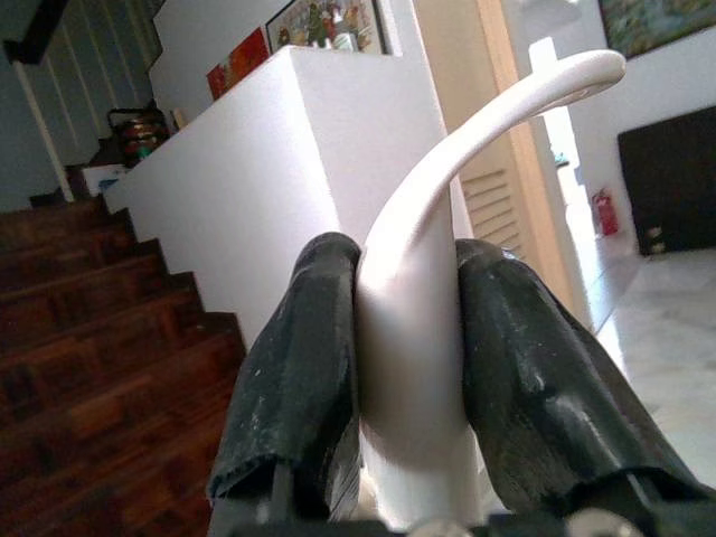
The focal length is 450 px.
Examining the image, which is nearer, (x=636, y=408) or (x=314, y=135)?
(x=636, y=408)

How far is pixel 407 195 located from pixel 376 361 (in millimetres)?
28

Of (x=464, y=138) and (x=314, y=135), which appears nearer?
(x=464, y=138)

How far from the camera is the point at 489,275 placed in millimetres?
71

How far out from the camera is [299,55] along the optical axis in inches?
36.14

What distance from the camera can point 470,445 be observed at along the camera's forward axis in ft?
0.27

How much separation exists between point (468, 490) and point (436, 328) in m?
0.04

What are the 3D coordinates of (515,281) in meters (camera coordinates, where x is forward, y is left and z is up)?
(0.069, -0.024, -0.003)

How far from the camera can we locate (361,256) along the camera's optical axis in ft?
0.25

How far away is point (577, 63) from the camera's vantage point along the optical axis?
2.81 inches

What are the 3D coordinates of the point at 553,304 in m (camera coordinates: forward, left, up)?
(0.066, -0.029, -0.006)

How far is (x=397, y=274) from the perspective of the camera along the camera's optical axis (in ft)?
0.23

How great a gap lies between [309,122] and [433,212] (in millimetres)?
901

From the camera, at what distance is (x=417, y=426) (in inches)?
3.02

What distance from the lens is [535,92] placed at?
0.235 ft

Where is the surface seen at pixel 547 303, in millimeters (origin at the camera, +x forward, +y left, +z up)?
(65, -28, -6)

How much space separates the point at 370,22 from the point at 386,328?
1311mm

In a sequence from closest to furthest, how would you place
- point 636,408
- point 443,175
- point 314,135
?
point 636,408 → point 443,175 → point 314,135

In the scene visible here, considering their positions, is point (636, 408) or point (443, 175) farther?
point (443, 175)

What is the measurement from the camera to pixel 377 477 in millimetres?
83

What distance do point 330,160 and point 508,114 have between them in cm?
89.6

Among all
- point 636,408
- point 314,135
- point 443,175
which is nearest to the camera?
point 636,408
